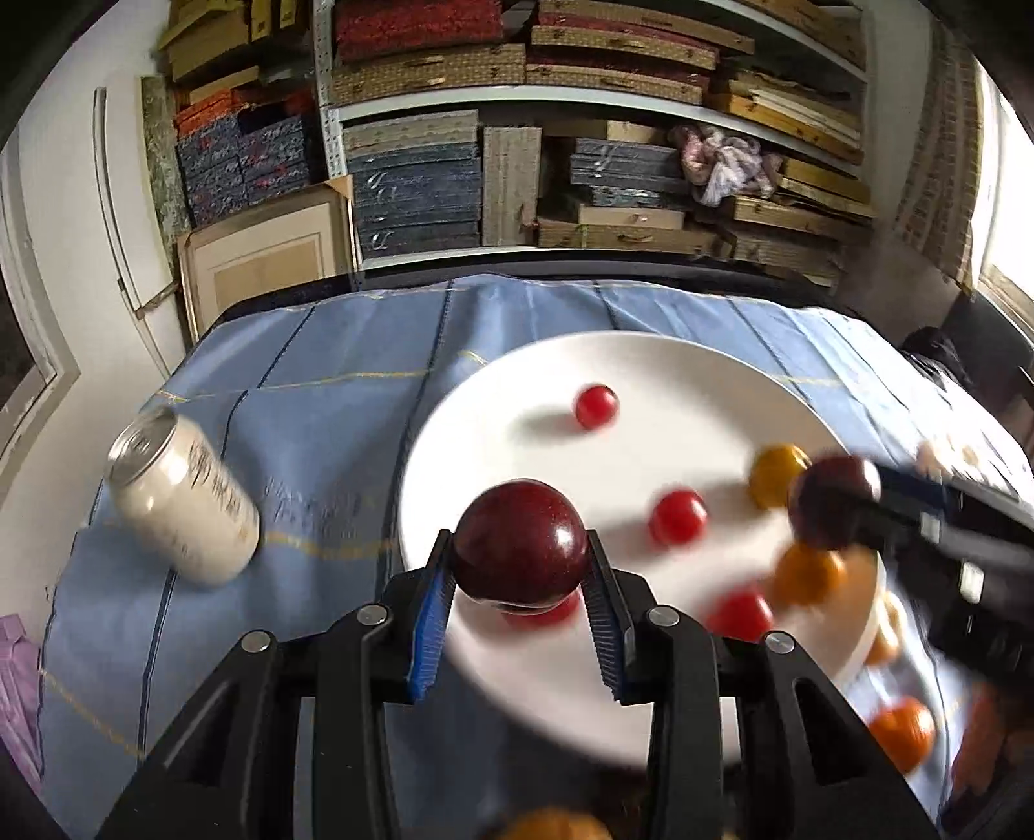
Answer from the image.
- What depth would a depth sensor at the camera report for the dark fruit seen at x=518, y=541?
- Approx. 99 mm.
- Measured side to side, is the red tomato seen at x=598, y=404 larger than 10 mm? True or false?
- True.
- I'm about to grab the dark fruit seen at x=518, y=541. How wide is it?
- Approx. 37 mm.
- Roughly how far is the white plate seen at x=698, y=412 from the dark fruit seen at x=518, y=541 in the actual scene?
- Approx. 200 mm.
